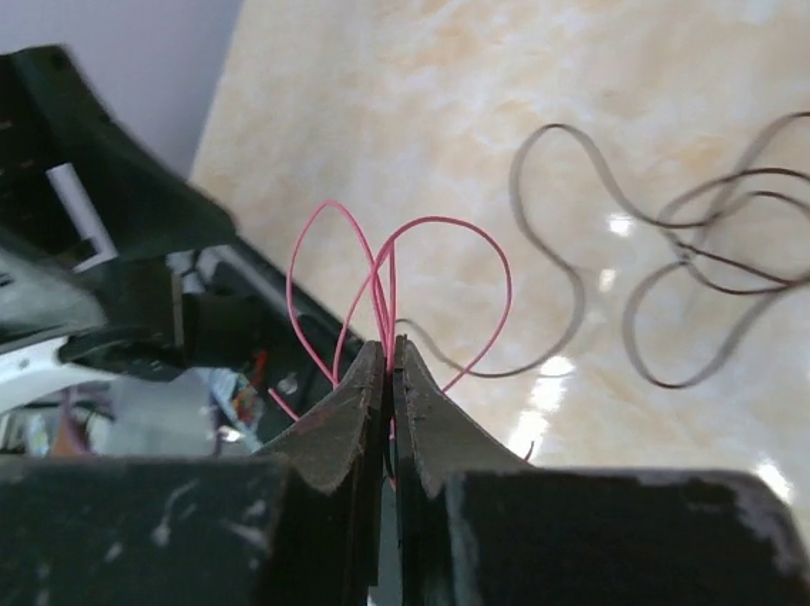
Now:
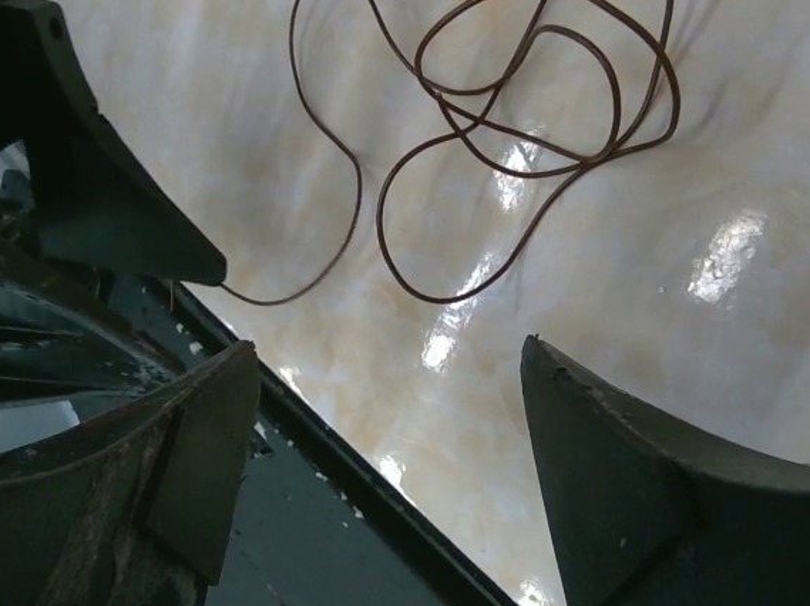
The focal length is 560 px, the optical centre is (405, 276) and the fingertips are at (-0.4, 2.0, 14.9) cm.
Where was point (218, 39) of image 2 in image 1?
[436, 169]
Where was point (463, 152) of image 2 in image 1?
[677, 273]
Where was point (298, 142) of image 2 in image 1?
[514, 255]
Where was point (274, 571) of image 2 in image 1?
out of view
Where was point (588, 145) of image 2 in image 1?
[791, 273]
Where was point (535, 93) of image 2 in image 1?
[740, 232]
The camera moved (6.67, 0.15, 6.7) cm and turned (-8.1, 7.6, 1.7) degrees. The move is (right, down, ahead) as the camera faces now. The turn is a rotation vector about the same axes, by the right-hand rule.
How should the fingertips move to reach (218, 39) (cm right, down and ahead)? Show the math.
Match in image 1: (436, 169)
Lens distortion: small
With the camera's turn undone = (436, 169) rotated by (8.1, -7.6, -1.7) degrees = (357, 84)
Shift in x = 357 - 218 = 139 px
Pixels from centre = 357 - 405 = -48 px
Depth = (focal length * move right - pixels from centre * move ahead) / shift = (560 * 6.67 - (-48) * 6.7) / 139 = (3735.2 - (-321.6)) / 139 = 4056.8 / 139 = 29.2 cm
Right of the camera: about -9.9 cm
Down from the camera: about -12.5 cm
Offset = (right, down, depth) - fingertips = (-9.9, -12.5, 29.2) - (-0.4, 2.0, 14.9) = (-9.5, -14.5, 14.3) cm
Would the fingertips close on that exact spot? no
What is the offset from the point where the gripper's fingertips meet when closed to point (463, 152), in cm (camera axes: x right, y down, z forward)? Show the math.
Match in image 1: (677, 273)
Lens distortion: small
With the camera's turn undone = (677, 273) rotated by (8.1, -7.6, -1.7) degrees = (591, 189)
Shift in x = 591 - 463 = 128 px
Pixels from centre = 591 - 405 = 186 px
Depth = (focal length * move right - pixels from centre * move ahead) / shift = (560 * 6.67 - 186 * 6.7) / 128 = (3735.2 - 1246.2) / 128 = 2489 / 128 = 19.4 cm
Right of the camera = (x - centre x) * depth / focal length = (463 - 405) * 19.4 / 560 = 2.0 cm
Down from the camera = (y - centre y) * depth / focal length = (152 - 276) * 19.4 / 560 = -4.3 cm
Offset = (right, down, depth) - fingertips = (2.0, -4.3, 19.4) - (-0.4, 2.0, 14.9) = (2.4, -6.3, 4.5) cm
Would the fingertips close on that exact spot? no
